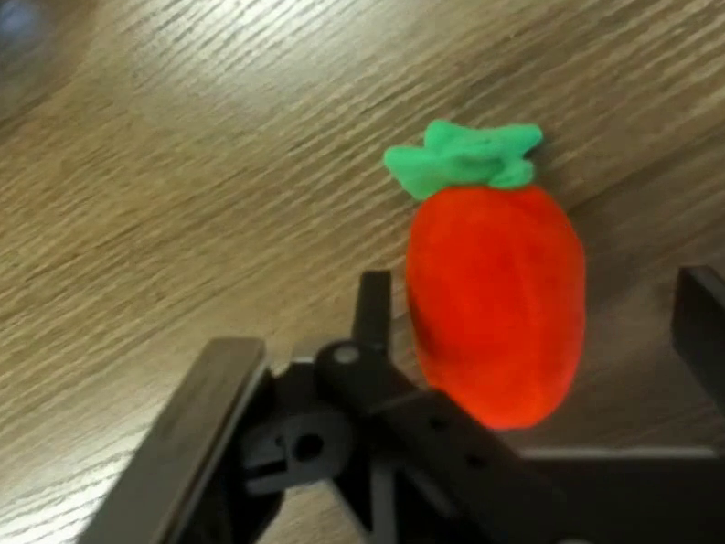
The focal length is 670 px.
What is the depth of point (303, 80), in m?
0.182
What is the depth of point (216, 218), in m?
0.196
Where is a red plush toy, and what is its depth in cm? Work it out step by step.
Location: (495, 269)
Edge pixels: (471, 129), (521, 427)
Apparent size = sqrt((521 - 471)**2 + (427 - 129)**2) = 302 px
Real size ~ 7.4 cm
Distance = focal length * real size / apparent size = 670 * 7.4 / 302 = 16.4 cm
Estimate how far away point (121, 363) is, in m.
0.213
